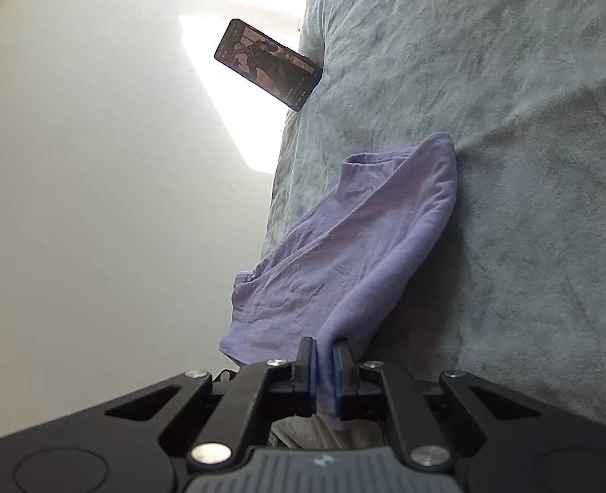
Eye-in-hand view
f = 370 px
**Question:** Roughly how far is the surface at (48, 358) from the lilac shirt at pixel (358, 244) in the actual scene, in millimetres?
**Answer:** The straight-line distance between the surface at (48, 358) and the lilac shirt at pixel (358, 244) is 1107 mm.

**Question:** Depth estimate for the grey-green bed cover at pixel (542, 123), please. (Unit: millimetres)
**Answer:** The picture puts the grey-green bed cover at pixel (542, 123) at a depth of 132 mm.

